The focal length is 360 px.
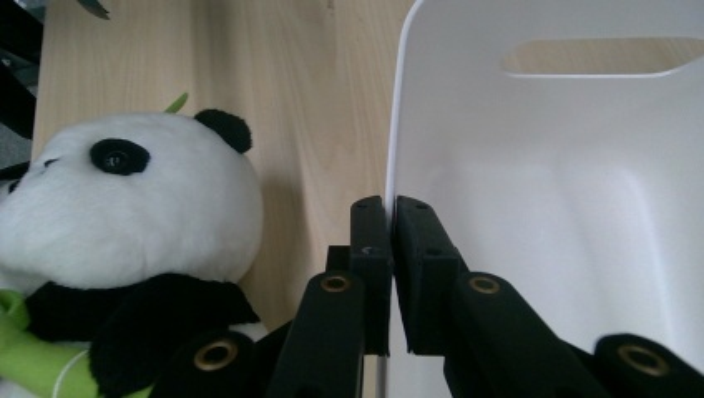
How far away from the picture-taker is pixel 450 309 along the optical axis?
0.070 meters

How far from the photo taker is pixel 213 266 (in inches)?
6.90

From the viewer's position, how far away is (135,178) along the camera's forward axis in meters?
0.164

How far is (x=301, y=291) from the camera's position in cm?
24.1

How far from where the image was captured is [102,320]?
14.8 cm

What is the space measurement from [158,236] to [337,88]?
179 millimetres

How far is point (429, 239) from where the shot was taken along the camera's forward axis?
82mm

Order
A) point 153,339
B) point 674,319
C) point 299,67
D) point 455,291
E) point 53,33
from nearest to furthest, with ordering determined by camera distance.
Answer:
point 455,291
point 153,339
point 674,319
point 299,67
point 53,33

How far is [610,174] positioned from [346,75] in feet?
0.649

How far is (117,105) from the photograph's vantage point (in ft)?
0.976

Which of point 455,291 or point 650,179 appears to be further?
point 650,179

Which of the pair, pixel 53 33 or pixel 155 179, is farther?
pixel 53 33

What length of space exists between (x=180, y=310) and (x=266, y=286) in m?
0.095

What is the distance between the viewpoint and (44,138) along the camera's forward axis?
0.295 m

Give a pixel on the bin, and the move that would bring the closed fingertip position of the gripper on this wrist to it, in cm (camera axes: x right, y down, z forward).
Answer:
[548,216], offset (12.1, 0.2, 12.3)

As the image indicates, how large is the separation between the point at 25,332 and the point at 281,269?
0.133 meters

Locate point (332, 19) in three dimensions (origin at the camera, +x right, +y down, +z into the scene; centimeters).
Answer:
(-1.5, -15.3, 30.3)

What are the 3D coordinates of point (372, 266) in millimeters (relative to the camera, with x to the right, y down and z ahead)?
(5, 14, 78)
